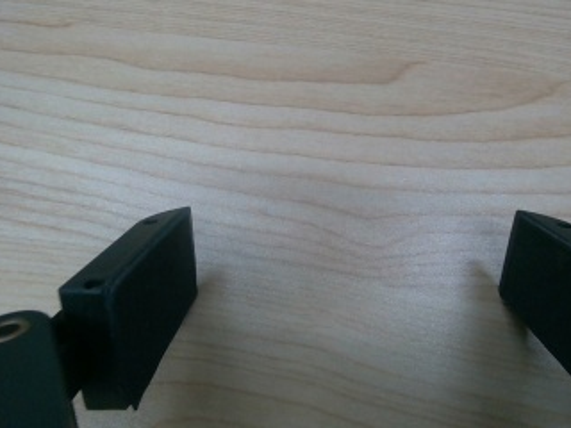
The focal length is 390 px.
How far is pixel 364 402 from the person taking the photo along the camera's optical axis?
0.110 m

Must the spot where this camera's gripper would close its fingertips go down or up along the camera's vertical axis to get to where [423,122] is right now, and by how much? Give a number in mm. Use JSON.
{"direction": "up", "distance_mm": 41}

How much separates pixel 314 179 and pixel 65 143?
93mm

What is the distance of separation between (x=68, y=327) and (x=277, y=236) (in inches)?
2.89

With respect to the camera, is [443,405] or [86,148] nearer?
[443,405]

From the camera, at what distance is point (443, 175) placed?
5.31 inches

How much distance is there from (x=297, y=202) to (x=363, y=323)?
4.6cm

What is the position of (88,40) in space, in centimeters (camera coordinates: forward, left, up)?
(16.7, 8.2, 7.3)

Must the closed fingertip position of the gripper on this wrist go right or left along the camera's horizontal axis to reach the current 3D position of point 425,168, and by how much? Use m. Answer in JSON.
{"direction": "right", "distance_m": 0.034}

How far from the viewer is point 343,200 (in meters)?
0.134

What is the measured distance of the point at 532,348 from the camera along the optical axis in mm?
112

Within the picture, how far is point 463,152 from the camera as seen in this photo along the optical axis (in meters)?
0.138

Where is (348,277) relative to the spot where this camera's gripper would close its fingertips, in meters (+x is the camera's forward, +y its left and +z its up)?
(0.012, -0.004, -0.014)

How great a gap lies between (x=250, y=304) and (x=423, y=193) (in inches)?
2.74

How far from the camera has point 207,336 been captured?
12.0cm

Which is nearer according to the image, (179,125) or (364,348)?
(364,348)

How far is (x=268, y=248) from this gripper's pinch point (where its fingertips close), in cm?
2.8

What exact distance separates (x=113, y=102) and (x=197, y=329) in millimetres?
94

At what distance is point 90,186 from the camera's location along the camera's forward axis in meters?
0.141

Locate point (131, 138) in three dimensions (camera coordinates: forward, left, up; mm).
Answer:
(147, 57, 28)

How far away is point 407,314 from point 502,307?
0.030 metres

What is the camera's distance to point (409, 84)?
0.150m

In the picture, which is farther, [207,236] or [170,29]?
[170,29]

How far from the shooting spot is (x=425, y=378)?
4.38 inches

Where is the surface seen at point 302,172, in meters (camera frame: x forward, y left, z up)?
(0.138, -0.006, 0.015)
